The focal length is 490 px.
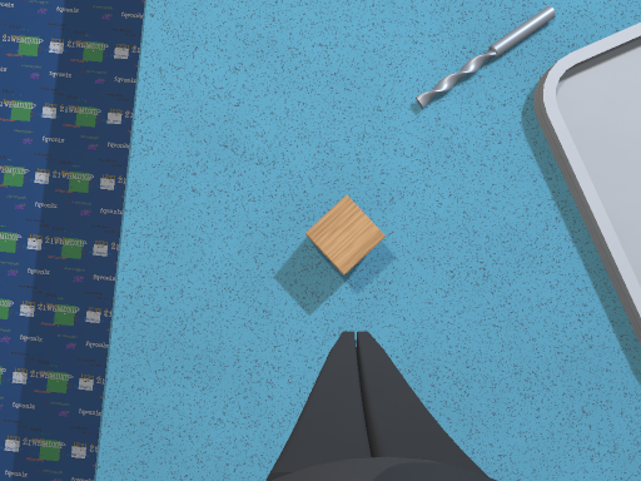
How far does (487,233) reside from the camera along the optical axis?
278mm

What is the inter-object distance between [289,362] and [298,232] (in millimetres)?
74

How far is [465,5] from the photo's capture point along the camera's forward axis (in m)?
0.282

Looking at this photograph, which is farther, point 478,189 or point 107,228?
point 107,228

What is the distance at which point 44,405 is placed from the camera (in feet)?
3.615

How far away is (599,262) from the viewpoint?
0.907 feet

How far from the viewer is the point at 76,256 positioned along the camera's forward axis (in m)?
1.112

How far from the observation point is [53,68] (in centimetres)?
112.7

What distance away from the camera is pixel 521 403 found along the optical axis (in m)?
0.274

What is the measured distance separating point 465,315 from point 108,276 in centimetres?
100.4

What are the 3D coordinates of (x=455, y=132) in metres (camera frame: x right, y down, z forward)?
(0.077, -0.062, 0.280)

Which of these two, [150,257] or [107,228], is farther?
[107,228]

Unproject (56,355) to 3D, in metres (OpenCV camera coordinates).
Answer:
(-0.592, 0.257, 1.105)

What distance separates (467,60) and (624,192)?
114 millimetres

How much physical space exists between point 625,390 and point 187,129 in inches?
11.29

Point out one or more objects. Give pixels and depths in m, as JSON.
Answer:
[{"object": "cube", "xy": [344, 234], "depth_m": 0.250}]

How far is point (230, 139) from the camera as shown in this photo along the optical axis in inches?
11.10
